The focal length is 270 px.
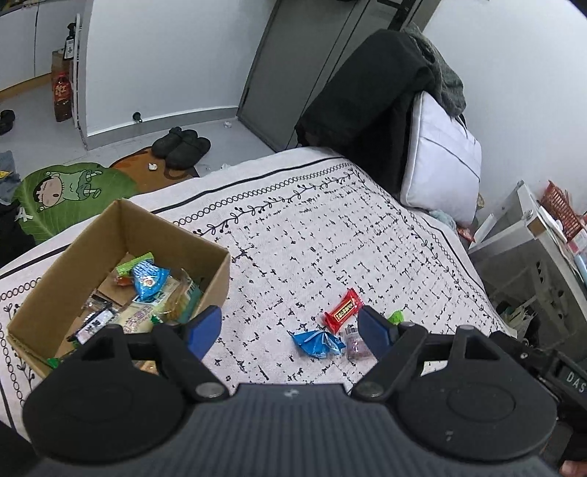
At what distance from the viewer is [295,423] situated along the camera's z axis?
4.9 cm

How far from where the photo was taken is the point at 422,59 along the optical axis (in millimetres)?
452

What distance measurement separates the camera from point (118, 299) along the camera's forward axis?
0.893 ft

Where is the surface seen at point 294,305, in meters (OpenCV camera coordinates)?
(0.006, 0.080, 0.355)

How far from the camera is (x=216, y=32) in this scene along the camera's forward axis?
0.976 m

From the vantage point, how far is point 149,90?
1000 millimetres

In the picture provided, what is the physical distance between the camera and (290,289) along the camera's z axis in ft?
1.210

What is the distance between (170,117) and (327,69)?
80.3cm

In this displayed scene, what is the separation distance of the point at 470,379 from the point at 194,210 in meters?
0.402

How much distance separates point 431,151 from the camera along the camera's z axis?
544 mm

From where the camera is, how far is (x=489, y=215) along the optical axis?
801 mm

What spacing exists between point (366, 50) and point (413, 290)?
54.2 centimetres

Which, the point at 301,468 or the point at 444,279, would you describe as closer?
the point at 301,468

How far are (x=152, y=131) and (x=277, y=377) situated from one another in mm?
1319

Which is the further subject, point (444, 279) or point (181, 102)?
point (181, 102)

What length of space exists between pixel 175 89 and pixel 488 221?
4.833 feet

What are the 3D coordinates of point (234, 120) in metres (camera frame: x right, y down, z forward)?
(-0.333, -0.741, 1.498)

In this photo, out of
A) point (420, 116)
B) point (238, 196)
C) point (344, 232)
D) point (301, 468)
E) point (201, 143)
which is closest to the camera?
point (301, 468)

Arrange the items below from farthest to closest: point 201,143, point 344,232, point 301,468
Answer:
point 201,143 > point 344,232 > point 301,468

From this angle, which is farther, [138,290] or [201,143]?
[201,143]

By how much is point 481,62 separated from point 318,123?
69.4cm

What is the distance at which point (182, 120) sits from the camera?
1256 millimetres

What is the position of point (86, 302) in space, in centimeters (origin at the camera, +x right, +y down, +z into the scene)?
(-24.0, 6.8, 24.9)
